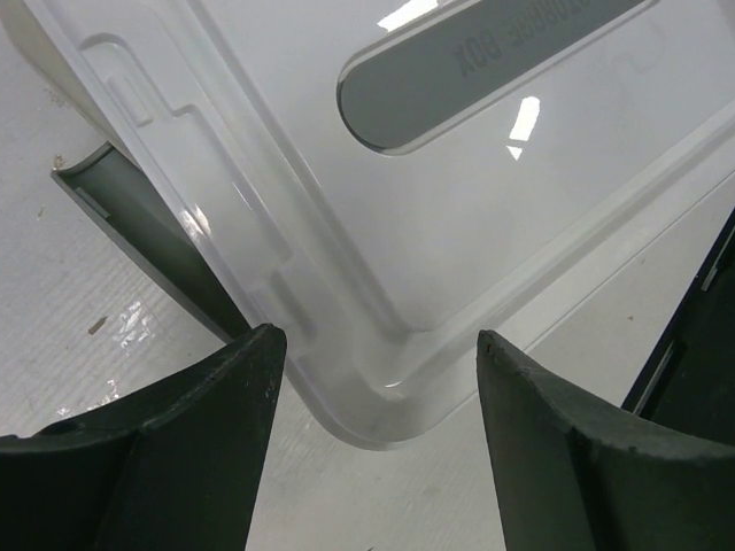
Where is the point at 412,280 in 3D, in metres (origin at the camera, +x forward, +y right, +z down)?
(0.179, 0.017, 0.002)

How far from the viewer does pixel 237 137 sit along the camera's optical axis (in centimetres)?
16.3

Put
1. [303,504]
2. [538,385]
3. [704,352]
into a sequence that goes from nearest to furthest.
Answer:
[538,385]
[303,504]
[704,352]

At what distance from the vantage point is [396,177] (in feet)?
0.592

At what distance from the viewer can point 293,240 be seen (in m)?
0.165

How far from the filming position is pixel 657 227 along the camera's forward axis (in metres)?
0.196

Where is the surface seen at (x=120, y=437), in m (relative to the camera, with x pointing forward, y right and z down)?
(0.067, -0.033, 0.022)

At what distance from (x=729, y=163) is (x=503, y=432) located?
0.183 meters

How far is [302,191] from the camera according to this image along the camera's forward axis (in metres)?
0.170

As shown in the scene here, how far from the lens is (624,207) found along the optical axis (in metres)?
0.199

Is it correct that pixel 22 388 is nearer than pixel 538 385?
No

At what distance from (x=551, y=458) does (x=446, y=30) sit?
169 mm

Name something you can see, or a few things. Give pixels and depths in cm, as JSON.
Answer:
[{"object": "grey latch", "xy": [136, 218], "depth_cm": 17.2}]

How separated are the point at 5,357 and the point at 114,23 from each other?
0.673ft

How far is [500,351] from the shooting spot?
117mm

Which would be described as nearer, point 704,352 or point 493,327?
point 493,327

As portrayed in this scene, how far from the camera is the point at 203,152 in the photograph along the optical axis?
15.9 cm

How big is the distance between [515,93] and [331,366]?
0.130 meters
